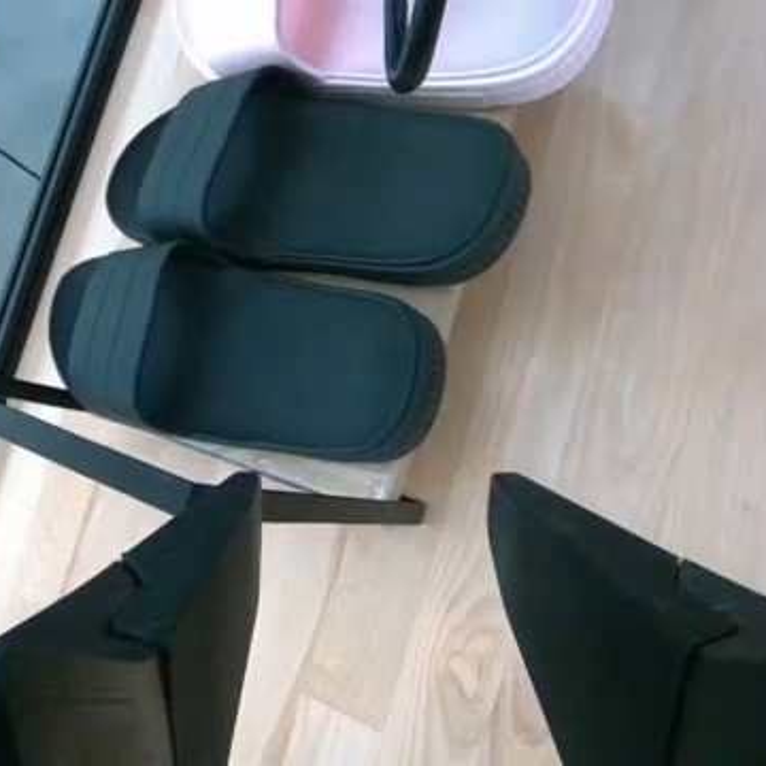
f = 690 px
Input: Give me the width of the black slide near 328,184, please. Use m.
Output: 0.088
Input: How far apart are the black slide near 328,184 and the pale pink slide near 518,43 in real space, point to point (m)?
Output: 0.100
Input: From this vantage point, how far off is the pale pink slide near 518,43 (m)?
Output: 0.290
